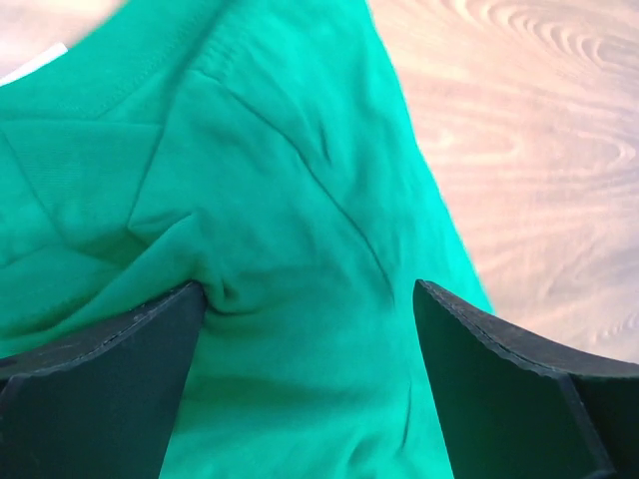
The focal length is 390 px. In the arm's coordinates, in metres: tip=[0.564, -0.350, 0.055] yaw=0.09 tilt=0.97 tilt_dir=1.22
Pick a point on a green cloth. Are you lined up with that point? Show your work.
Green cloth: pixel (280, 150)
Where the gripper would land if lowered vertically: (287, 282)
Error right in the picture ≈ -0.002 m
Error up in the picture ≈ 0.054 m
Picture right, in the arm's axes = (cos(yaw), sin(yaw)) = (cos(0.09), sin(0.09)) = (0.996, 0.090)
Picture up, in the arm's axes = (-sin(yaw), cos(yaw)) = (-0.090, 0.996)
Move = error right × picture right + error up × picture up = -0.002 × (0.996, 0.090) + 0.054 × (-0.090, 0.996) = (-0.007, 0.054) m
Target = tip + move = (0.564, -0.350) + (-0.007, 0.054) = (0.557, -0.296) m
Length of the move = √((-0.007)² + 0.054²) = 0.054 m
Lined up (within 0.02 m)? 0.054 ≥ 0.02, so no
